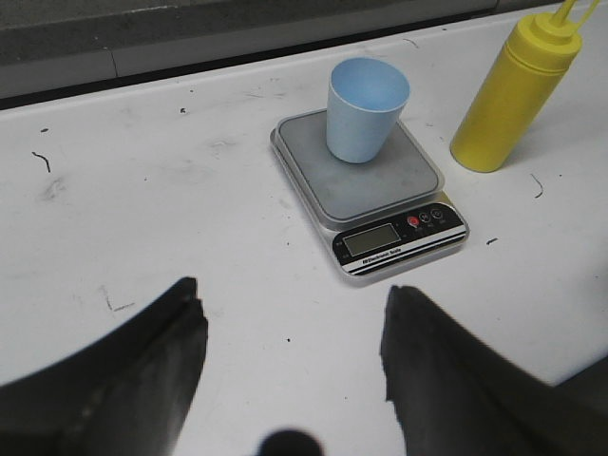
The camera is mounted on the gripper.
Q: How long is the cup seen at [368, 97] please? I need it in mm. Reply in plain English.
A: Around 100 mm, longest side.
Q: Find the true width of the cup seen at [368, 97]. I need it in mm. Reply in plain English.
A: Probably around 68 mm.
